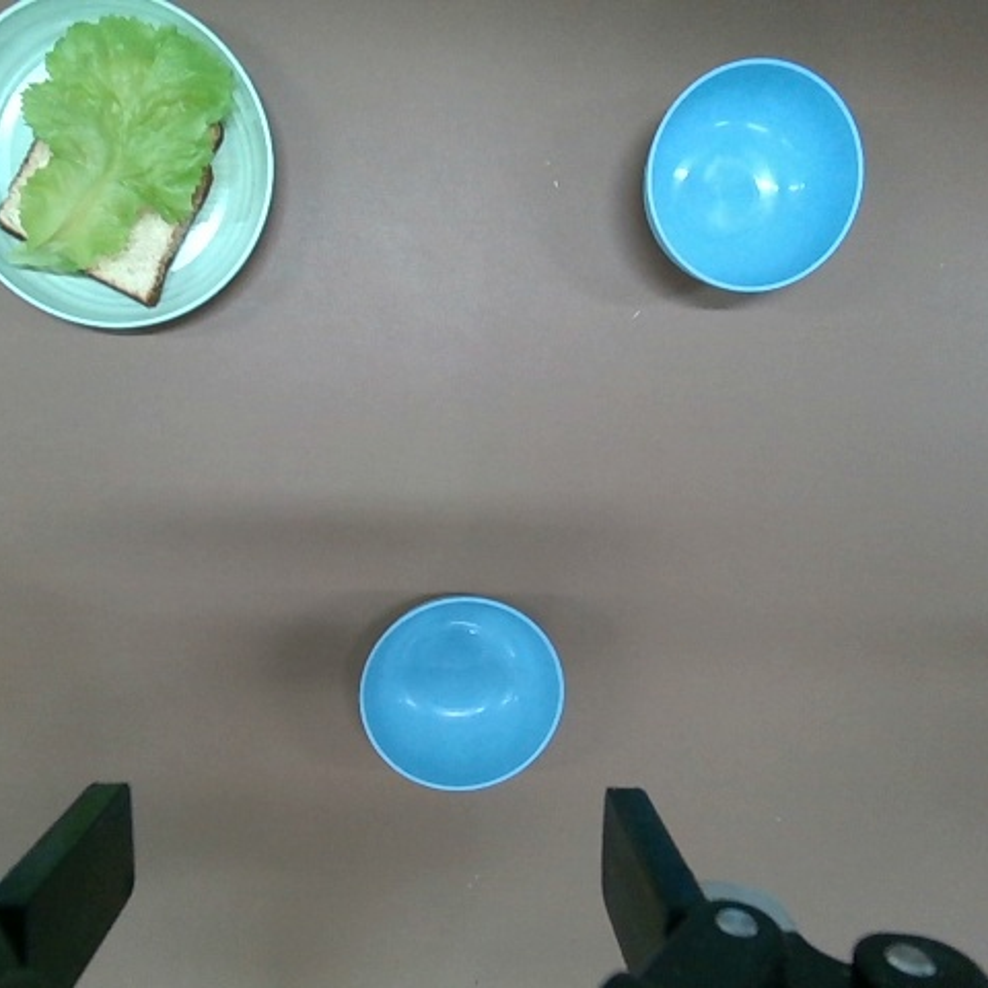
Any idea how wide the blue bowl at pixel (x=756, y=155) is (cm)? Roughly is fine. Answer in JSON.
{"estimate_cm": 13}
